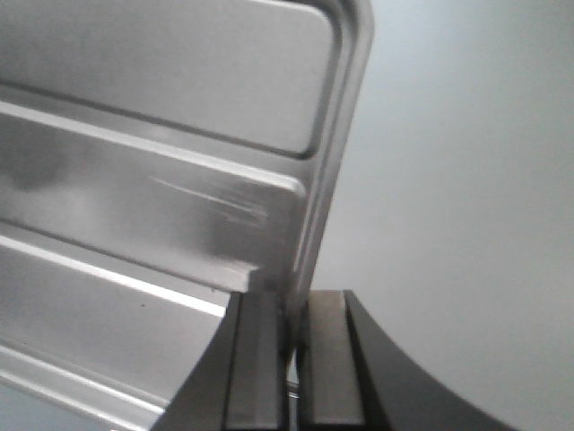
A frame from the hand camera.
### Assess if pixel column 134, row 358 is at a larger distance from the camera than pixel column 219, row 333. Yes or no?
Yes.

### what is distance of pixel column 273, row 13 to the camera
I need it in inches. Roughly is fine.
4 inches.

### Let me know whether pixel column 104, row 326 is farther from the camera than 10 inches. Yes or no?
No.

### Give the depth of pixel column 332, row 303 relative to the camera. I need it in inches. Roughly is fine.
4 inches.

